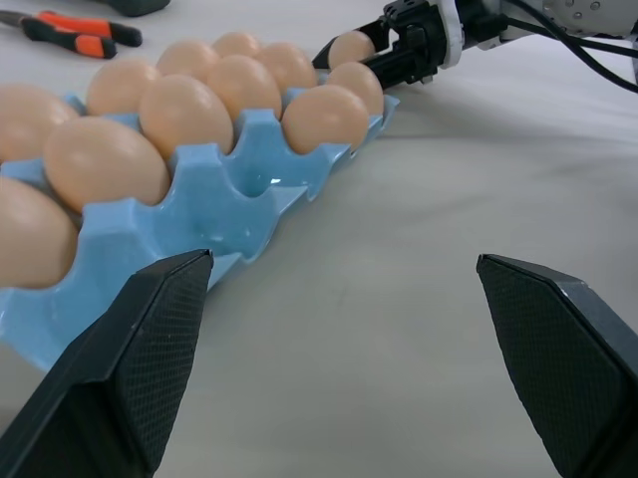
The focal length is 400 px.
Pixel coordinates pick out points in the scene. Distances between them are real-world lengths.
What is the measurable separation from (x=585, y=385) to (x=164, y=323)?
7.2 centimetres

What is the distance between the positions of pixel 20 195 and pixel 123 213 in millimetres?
34

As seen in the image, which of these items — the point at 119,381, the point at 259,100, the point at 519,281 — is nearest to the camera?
the point at 119,381

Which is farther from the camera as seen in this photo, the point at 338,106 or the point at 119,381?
the point at 338,106

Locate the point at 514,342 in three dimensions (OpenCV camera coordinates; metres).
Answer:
(0.043, 0.022, 0.085)

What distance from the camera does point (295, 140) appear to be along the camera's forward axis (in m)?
0.21

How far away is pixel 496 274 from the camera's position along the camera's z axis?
9.5 cm

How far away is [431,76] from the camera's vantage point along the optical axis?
31.1 cm

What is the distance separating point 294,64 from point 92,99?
0.11 metres

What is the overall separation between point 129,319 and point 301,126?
164 millimetres

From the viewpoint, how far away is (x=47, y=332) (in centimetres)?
12.5

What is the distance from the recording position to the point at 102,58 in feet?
1.14

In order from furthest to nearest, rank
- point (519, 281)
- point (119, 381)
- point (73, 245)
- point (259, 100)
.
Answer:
point (259, 100)
point (73, 245)
point (519, 281)
point (119, 381)

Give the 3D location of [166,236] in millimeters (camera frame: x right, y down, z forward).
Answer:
(-60, -2, 156)

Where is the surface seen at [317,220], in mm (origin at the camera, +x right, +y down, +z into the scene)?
(-1, -11, 212)

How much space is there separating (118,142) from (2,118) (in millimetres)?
53

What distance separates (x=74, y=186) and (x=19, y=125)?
43 millimetres

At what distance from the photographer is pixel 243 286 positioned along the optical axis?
176 millimetres

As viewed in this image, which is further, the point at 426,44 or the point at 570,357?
the point at 426,44

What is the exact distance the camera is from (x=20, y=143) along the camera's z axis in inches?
6.13

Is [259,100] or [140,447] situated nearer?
[140,447]

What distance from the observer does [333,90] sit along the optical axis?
0.21 metres

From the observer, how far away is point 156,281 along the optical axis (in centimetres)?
7.3
